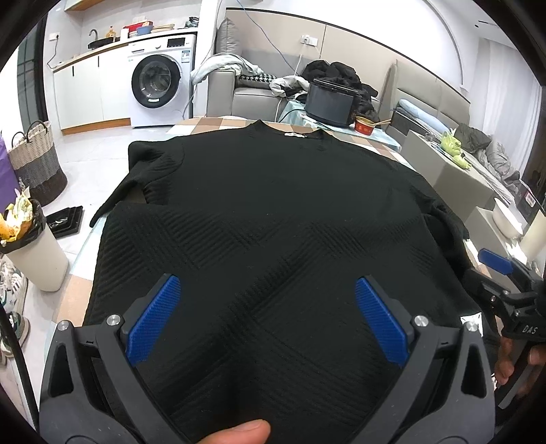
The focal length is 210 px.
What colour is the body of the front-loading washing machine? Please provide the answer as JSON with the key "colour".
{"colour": "white"}
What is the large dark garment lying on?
A table
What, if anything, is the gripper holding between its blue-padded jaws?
Nothing
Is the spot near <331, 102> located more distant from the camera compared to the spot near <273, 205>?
Yes.
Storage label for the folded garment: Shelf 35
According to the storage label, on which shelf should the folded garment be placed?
Shelf 35
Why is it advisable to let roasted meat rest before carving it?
Resting allows the meat to retain more of its juices when it is carved.
